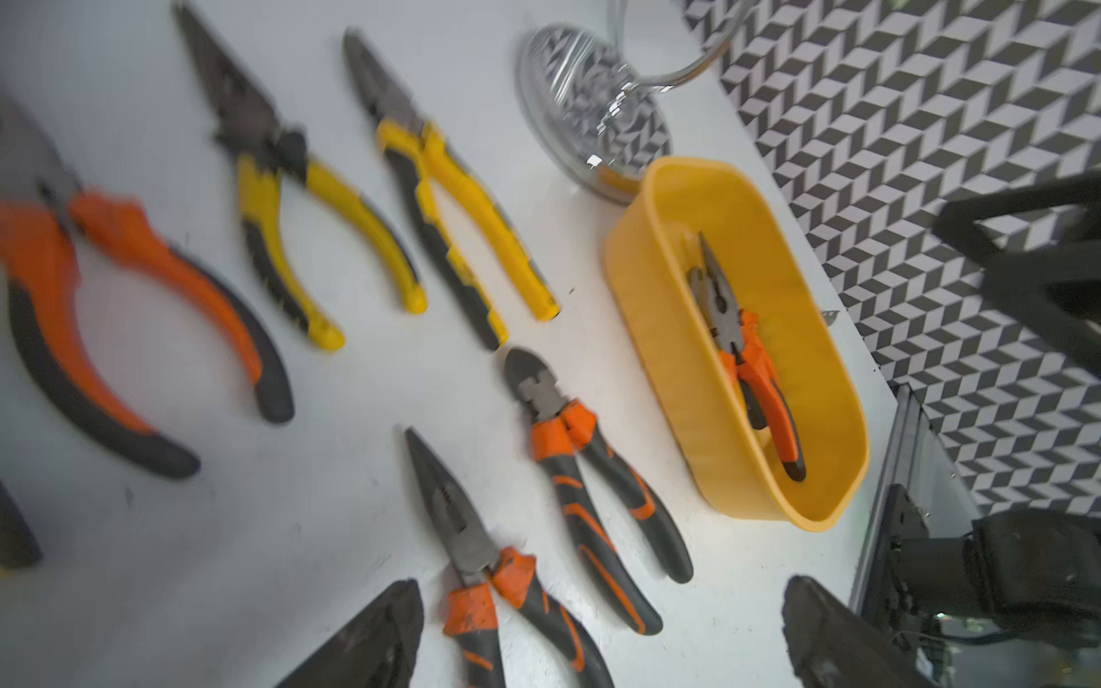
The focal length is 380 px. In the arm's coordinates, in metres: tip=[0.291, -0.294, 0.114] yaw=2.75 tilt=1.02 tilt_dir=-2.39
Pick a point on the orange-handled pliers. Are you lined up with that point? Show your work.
Orange-handled pliers: pixel (747, 362)
Spot straight below the gripper: (465, 570)
Error right in the image ≈ 0.198 m
Error up in the image ≈ 0.133 m
Image right, in the arm's axes = (cos(yaw), sin(yaw)) = (cos(2.75), sin(2.75)) = (-0.924, 0.382)
Image up, in the arm's axes = (-sin(yaw), cos(yaw)) = (-0.382, -0.924)
Move = error right × image right + error up × image up = 0.198 × (-0.924, 0.382) + 0.133 × (-0.382, -0.924) = (-0.234, -0.047) m
Goal = tip + move = (0.291, -0.294) + (-0.234, -0.047) = (0.057, -0.341) m
Distance to move = √((-0.234)² + (-0.047)²) = 0.239 m
Lined up (within 0.02 m)? 0.239 ≥ 0.02, so no
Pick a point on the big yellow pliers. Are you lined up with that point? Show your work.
Big yellow pliers: pixel (269, 151)
Spot straight below the gripper: (465, 570)
Error right in the image ≈ -0.108 m
Error up in the image ≈ 0.160 m
Image right, in the arm's axes = (cos(yaw), sin(yaw)) = (cos(2.75), sin(2.75)) = (-0.924, 0.382)
Image up, in the arm's axes = (-sin(yaw), cos(yaw)) = (-0.382, -0.924)
Move = error right × image right + error up × image up = -0.108 × (-0.924, 0.382) + 0.160 × (-0.382, -0.924) = (0.039, -0.189) m
Goal = tip + move = (0.291, -0.294) + (0.039, -0.189) = (0.330, -0.483) m
Distance to move = √(0.039² + (-0.189)²) = 0.193 m
Lined up (within 0.02 m)? 0.193 ≥ 0.02, so no
